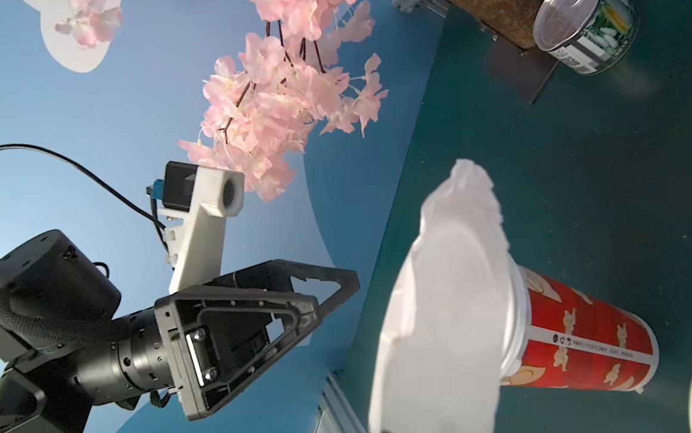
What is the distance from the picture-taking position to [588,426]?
0.325 meters

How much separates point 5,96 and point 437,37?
0.691m

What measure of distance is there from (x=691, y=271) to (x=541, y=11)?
0.281m

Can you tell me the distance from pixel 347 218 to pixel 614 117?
47.0cm

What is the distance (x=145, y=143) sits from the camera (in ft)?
2.119

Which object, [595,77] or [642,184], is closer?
[642,184]

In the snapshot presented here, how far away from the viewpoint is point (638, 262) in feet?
1.068

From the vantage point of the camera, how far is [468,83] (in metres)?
0.628

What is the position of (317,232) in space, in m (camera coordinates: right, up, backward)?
(-0.051, -0.029, -0.757)

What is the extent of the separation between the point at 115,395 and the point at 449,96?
0.593 metres

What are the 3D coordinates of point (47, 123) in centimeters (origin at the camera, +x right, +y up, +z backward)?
(-43.1, 12.5, -60.7)

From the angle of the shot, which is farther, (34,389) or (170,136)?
(170,136)

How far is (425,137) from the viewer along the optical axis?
2.319 feet

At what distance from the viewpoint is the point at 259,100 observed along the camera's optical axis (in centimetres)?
38.7

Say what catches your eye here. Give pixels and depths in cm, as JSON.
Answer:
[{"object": "cup", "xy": [589, 342], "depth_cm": 25.2}]

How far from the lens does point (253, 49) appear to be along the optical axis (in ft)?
1.258

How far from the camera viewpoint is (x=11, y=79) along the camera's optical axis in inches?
23.10
